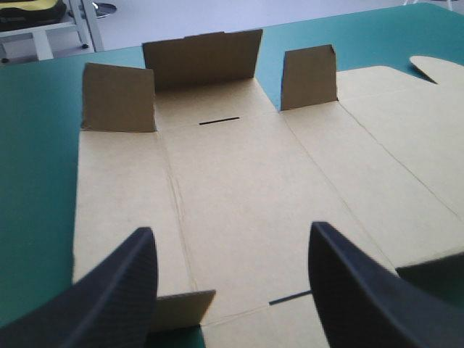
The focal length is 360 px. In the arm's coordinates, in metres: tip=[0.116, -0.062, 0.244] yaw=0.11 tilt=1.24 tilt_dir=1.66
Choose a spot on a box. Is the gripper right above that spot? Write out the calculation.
Box: pixel (246, 167)
Going straight down, the gripper lands: below the image
Offset right in the image ≈ 0.033 m
Offset up in the image ≈ 0.254 m
Image right, in the arm's axes = (cos(yaw), sin(yaw)) = (cos(0.11), sin(0.11)) = (0.994, 0.110)
Image up, in the arm's axes = (-sin(yaw), cos(yaw)) = (-0.110, 0.994)
Move = offset right × image right + offset up × image up = 0.033 × (0.994, 0.110) + 0.254 × (-0.110, 0.994) = (0.005, 0.256) m
Target = tip + move = (0.116, -0.062) + (0.005, 0.256) = (0.121, 0.194) m
Distance to move = √(0.005² + 0.256²) = 0.256 m
Lined up (within 0.02 m)? 0.256 ≥ 0.02, so no
